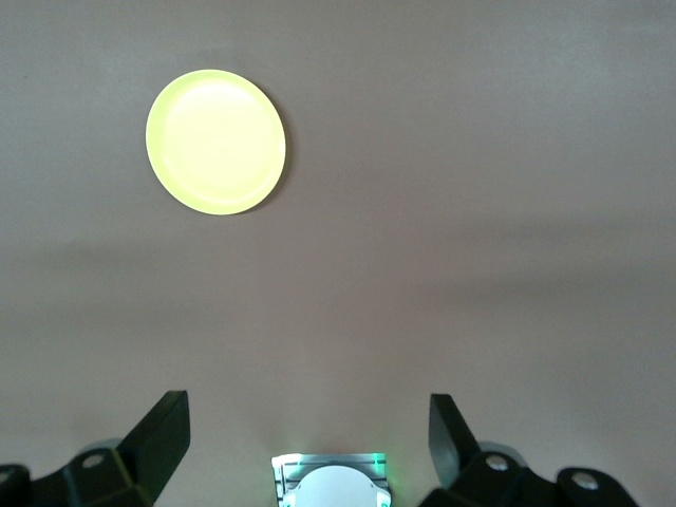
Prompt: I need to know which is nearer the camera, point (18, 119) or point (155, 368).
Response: point (18, 119)

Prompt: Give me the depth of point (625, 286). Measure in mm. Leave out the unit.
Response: 594

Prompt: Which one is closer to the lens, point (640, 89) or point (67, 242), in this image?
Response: point (640, 89)

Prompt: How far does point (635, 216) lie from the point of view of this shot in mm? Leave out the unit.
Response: 564

